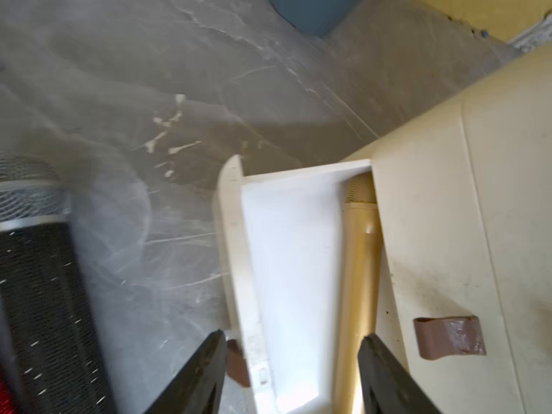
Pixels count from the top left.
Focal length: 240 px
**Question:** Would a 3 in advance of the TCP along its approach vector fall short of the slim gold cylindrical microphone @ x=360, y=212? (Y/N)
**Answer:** Y.

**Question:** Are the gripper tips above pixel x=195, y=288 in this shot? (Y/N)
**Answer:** N.

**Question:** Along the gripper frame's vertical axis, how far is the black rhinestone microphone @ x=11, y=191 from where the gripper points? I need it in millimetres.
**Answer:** It's 34 mm up in the gripper's frame.

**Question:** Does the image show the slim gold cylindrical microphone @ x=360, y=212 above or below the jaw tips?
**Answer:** In the image, the slim gold cylindrical microphone @ x=360, y=212 is above the jaw tips.

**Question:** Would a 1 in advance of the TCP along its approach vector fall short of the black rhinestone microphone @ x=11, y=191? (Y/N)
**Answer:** Y.

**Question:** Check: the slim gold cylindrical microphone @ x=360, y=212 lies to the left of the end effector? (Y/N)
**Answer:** N.

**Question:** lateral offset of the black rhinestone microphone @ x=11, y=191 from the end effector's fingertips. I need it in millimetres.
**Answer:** Looks like 160 mm to the left.

